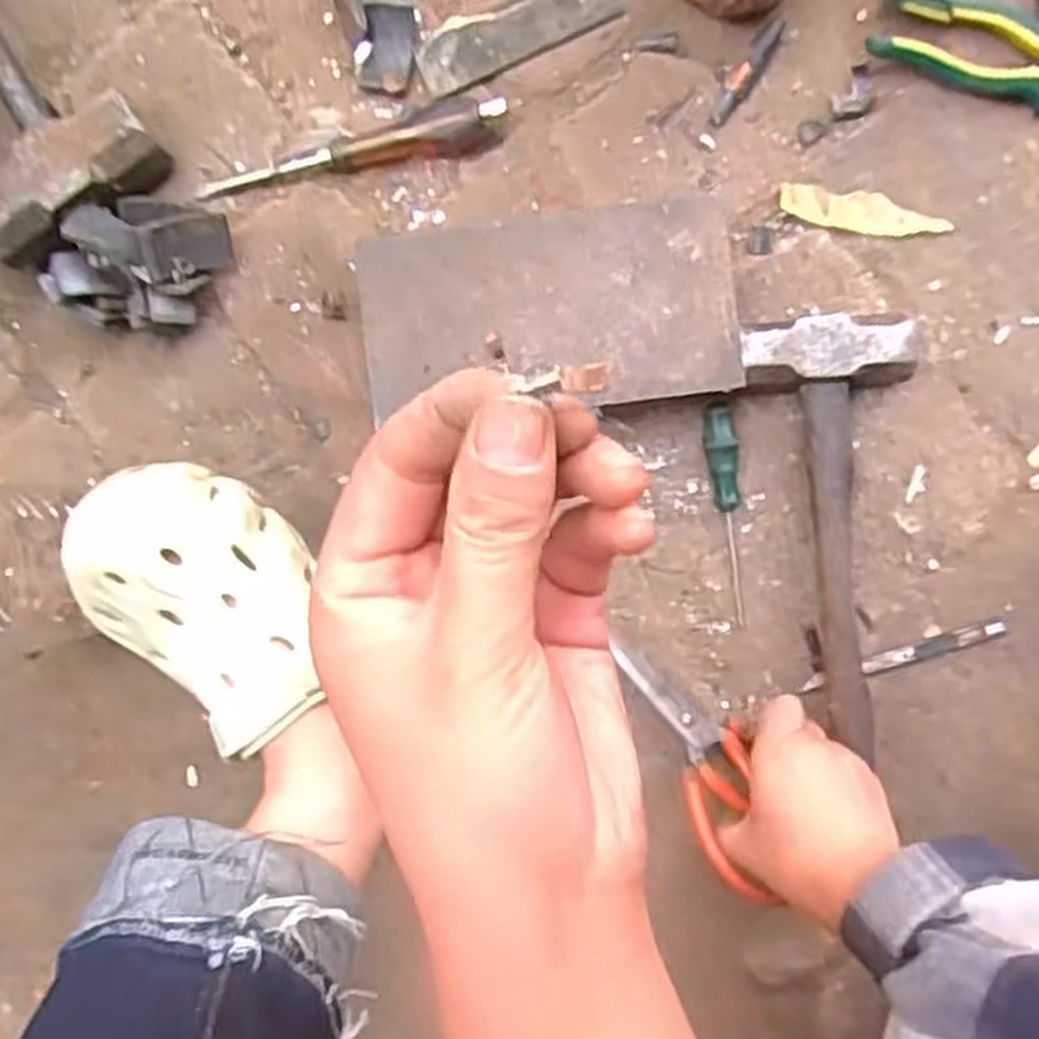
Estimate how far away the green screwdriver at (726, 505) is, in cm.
62.8
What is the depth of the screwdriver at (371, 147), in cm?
62.9
